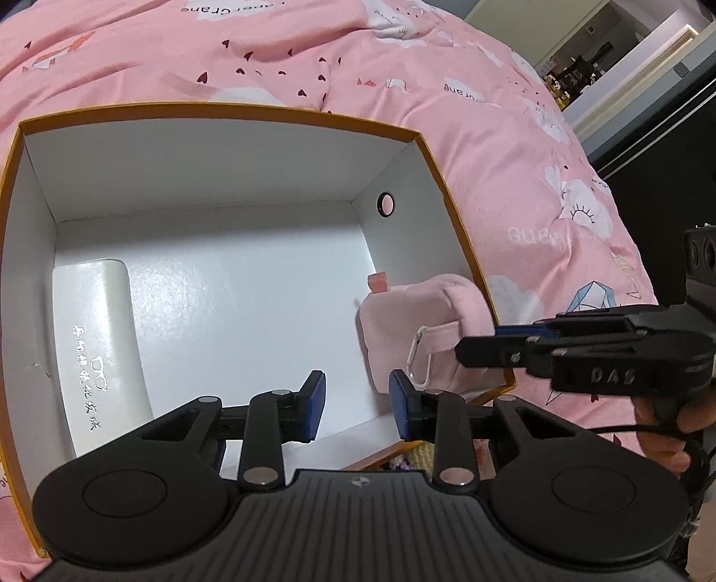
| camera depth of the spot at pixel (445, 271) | 25.5 cm |
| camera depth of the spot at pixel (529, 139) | 38.2 cm |
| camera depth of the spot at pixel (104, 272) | 17.7 cm |
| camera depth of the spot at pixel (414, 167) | 26.2 cm |
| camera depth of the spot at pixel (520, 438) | 6.9 cm |
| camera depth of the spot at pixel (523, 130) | 38.0 cm |
